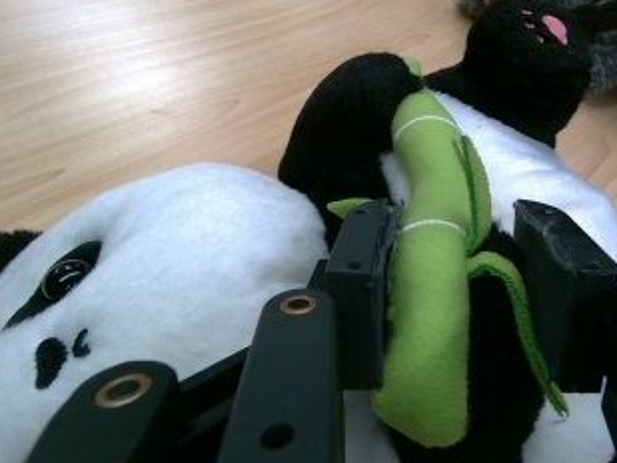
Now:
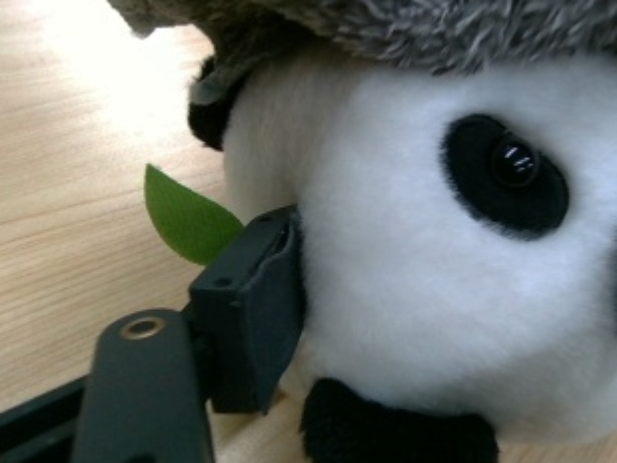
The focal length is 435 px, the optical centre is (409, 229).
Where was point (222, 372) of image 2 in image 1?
on the gripper
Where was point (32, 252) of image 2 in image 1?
out of view
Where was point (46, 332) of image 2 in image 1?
out of view
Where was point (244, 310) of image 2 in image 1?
on the gripper
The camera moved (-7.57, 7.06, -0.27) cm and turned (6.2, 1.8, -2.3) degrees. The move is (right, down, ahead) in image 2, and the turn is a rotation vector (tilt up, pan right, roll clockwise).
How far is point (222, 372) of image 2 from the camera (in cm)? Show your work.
Same point in image 1: it moves with the camera, so can't triangulate
Estimated depth ≈ 6.8 cm
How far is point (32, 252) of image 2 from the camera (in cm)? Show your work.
Same point in image 1: out of view, so can't triangulate
Estimated depth ≈ 13.6 cm
